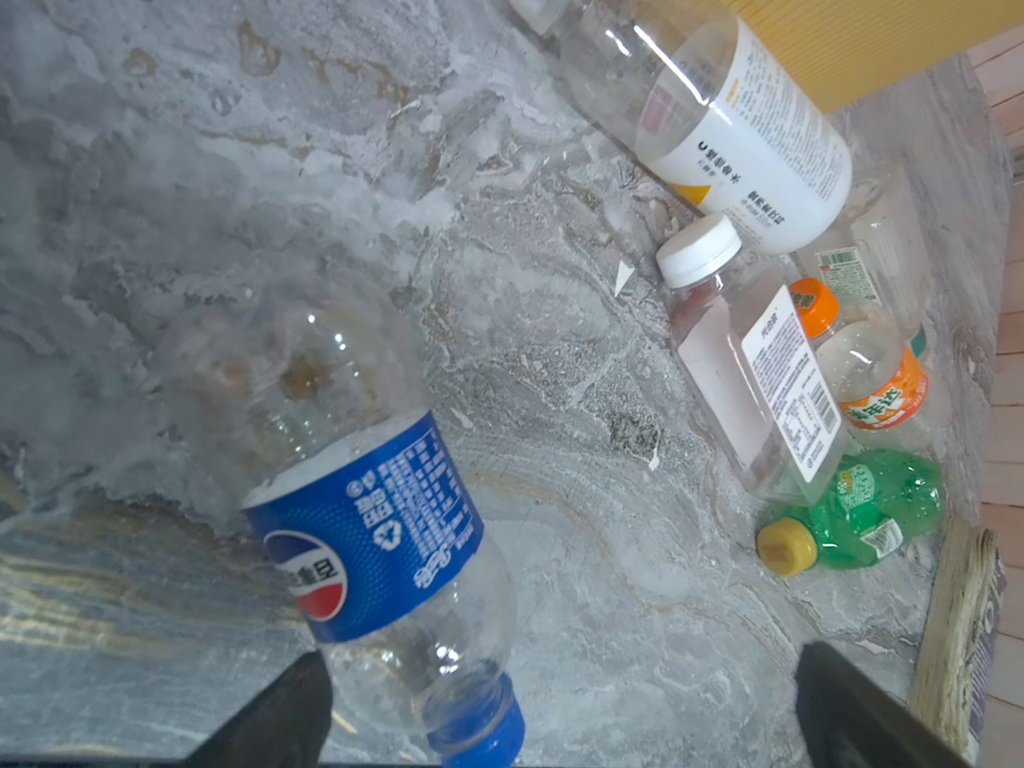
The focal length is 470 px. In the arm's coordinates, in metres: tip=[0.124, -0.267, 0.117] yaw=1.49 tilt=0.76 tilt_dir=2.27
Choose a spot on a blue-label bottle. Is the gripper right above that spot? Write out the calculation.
Blue-label bottle: pixel (369, 521)
Going straight down, the gripper lands at: (468, 591)
Gap right in the image ≈ -0.027 m
Gap up in the image ≈ 0.022 m
Image right, in the arm's axes = (cos(yaw), sin(yaw)) = (cos(1.49), sin(1.49)) = (0.081, 0.997)
Image up, in the arm's axes = (-sin(yaw), cos(yaw)) = (-0.997, 0.081)
Move = gap right · image right + gap up · image up = -0.027 · (0.081, 0.997) + 0.022 · (-0.997, 0.081) = (-0.024, -0.025) m
Goal = tip + move = (0.124, -0.267) + (-0.024, -0.025) = (0.100, -0.292) m
Distance to move = √((-0.024)² + (-0.025)²) = 0.035 m
Lined up (within 0.02 m)? 0.035 ≥ 0.02, so no
